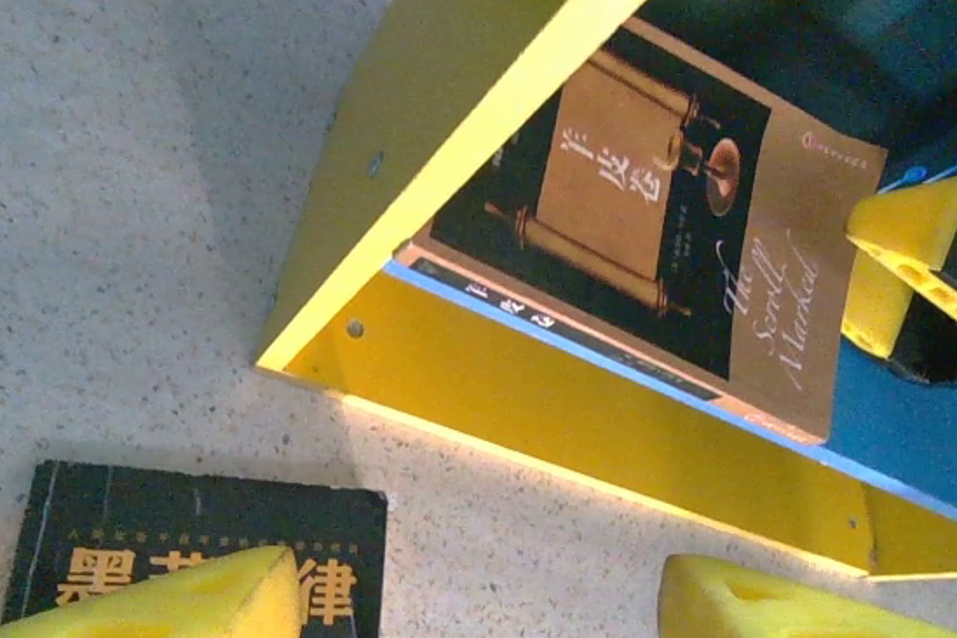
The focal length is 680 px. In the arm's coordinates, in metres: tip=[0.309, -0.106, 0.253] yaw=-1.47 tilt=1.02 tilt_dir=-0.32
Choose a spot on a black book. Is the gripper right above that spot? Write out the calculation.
Black book: pixel (190, 525)
Where the gripper would land: (164, 619)
Offset right in the image ≈ 0.002 m
Offset up in the image ≈ 0.036 m
Image right, in the arm's axes = (cos(yaw), sin(yaw)) = (cos(-1.47), sin(-1.47)) = (0.101, -0.995)
Image up, in the arm's axes = (-sin(yaw), cos(yaw)) = (0.995, 0.101)
Move = offset right * image right + offset up * image up = 0.002 * (0.101, -0.995) + 0.036 * (0.995, 0.101) = (0.036, 0.002) m
Goal = tip + move = (0.309, -0.106) + (0.036, 0.002) = (0.345, -0.104) m
Length of the move = sqrt(0.036^2 + 0.002^2) = 0.036 m
Lined up (within 0.02 m)? 0.036 >= 0.02, so no
